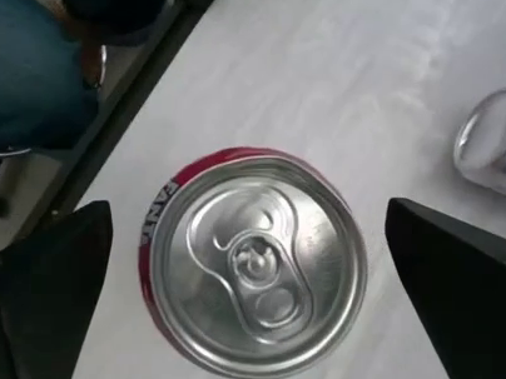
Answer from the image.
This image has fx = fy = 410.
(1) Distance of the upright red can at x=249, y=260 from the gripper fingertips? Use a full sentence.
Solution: The separation between the fingertips and the upright red can at x=249, y=260 measures 1.0 centimeters.
